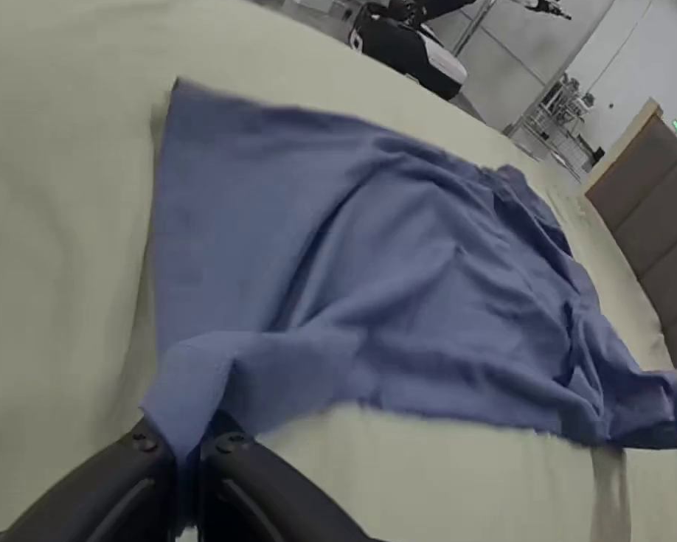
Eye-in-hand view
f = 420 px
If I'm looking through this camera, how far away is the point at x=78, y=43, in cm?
28 centimeters
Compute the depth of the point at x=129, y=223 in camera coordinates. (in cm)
20 centimeters
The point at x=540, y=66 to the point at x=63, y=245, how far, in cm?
302 centimeters
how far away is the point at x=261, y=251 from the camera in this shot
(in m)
0.21 meters
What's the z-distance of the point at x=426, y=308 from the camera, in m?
0.27 meters
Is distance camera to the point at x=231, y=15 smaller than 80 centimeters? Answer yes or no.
yes
